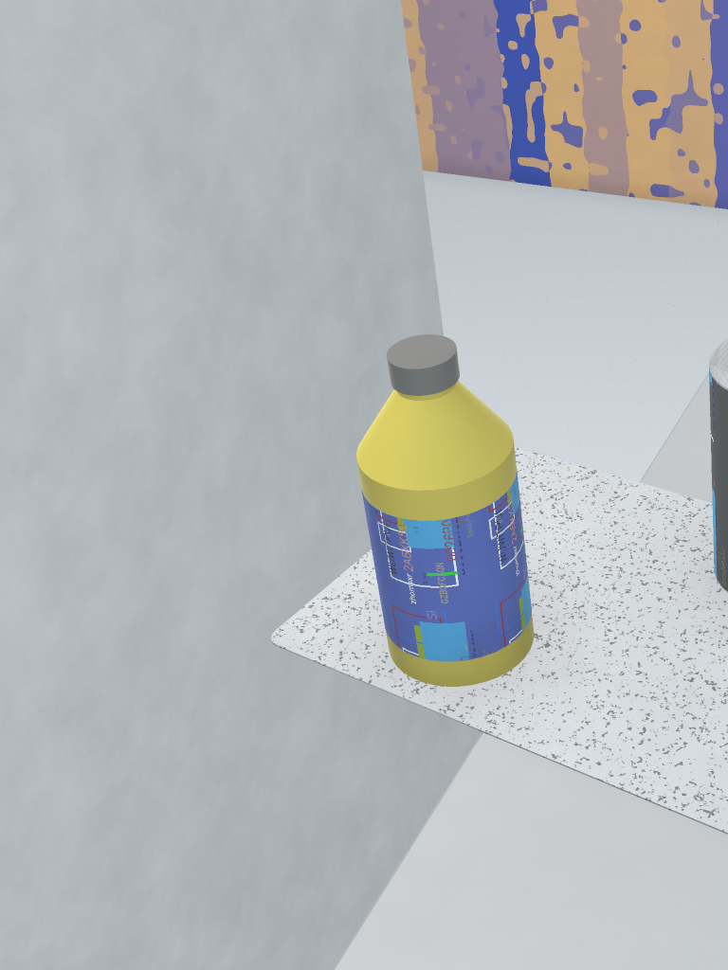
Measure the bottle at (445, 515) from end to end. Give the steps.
Real span ≈ 16.5 cm
Edges: (416, 335), (474, 684)
Span in pixels = √((474 − 416)² + (684 − 335)²) = 354 px
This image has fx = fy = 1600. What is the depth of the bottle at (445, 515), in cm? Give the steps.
Distance from the camera = focal length × real span ÷ span in pixels = 1600 × 16.5 ÷ 354 = 74.6 cm
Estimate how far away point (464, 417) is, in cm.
68.1
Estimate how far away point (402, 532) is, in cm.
69.4
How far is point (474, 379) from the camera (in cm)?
280.0
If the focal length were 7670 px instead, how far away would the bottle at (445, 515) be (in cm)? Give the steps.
Distance from the camera = focal length × real span ÷ span in pixels = 7670 × 16.5 ÷ 354 = 357.5 cm
